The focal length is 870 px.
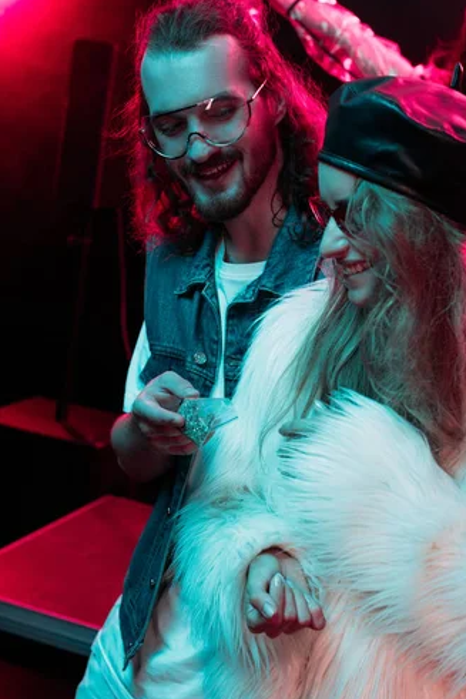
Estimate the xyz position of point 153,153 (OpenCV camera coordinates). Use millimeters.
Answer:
(-163, -400, 1783)

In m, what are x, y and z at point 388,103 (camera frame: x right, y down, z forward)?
(0.19, -0.30, 1.05)

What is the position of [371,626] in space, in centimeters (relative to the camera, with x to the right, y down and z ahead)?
(17, 34, 106)

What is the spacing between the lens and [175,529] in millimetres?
1308

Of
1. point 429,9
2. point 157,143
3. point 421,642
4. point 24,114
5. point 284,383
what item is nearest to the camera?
point 421,642

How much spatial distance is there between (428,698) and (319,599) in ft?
0.57

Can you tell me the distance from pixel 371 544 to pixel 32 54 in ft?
8.80

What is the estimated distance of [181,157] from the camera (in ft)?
4.89

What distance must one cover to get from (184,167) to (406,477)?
705mm

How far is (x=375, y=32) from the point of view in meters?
2.74

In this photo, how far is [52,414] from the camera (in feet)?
10.6

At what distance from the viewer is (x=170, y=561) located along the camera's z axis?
1486 mm

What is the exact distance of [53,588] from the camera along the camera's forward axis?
2232 mm

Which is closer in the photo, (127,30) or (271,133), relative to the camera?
(271,133)

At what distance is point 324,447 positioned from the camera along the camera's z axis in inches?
43.0

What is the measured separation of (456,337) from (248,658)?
49 cm

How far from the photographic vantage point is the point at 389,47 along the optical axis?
2.59m

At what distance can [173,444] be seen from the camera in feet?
4.33

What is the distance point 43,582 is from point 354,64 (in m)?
1.72

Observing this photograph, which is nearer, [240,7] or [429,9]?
[240,7]

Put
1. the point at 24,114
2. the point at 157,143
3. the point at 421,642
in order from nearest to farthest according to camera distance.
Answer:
the point at 421,642
the point at 157,143
the point at 24,114

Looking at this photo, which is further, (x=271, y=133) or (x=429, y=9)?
(x=429, y=9)

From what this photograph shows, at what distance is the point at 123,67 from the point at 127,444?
6.25 ft
